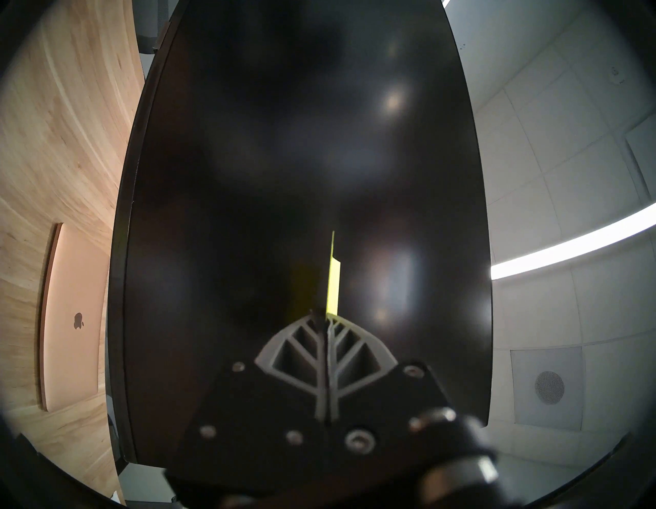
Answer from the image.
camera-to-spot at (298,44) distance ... 23.6 cm
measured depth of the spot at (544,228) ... 156.1 cm
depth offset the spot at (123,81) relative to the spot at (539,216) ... -113.6 cm
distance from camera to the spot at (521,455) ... 139.7 cm
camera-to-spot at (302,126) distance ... 22.5 cm
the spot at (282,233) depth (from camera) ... 20.9 cm
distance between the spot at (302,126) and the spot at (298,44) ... 10.1 cm
